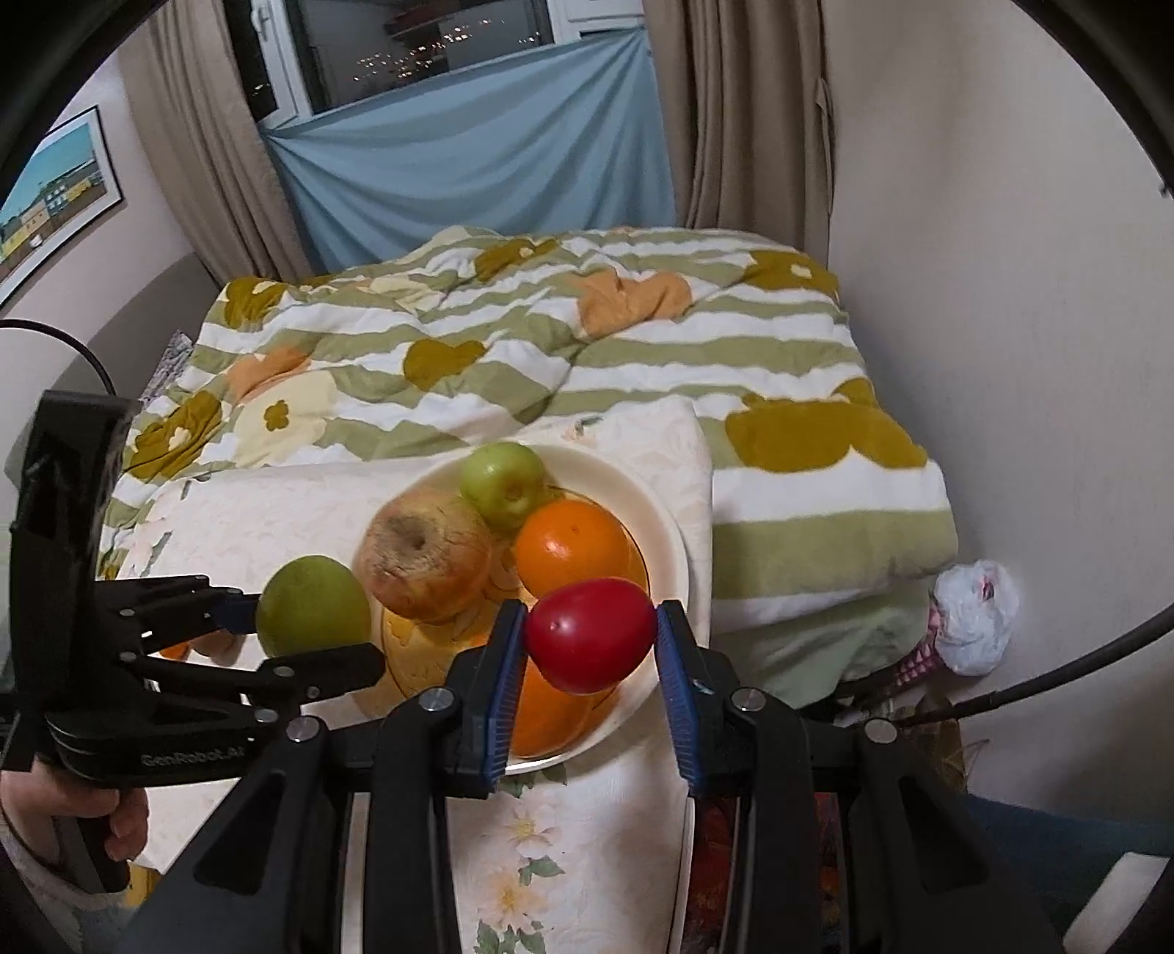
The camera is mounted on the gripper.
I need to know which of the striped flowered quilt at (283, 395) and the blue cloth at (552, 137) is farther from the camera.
the blue cloth
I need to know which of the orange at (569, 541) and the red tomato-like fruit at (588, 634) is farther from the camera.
the orange
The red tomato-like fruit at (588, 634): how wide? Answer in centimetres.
3.4 cm
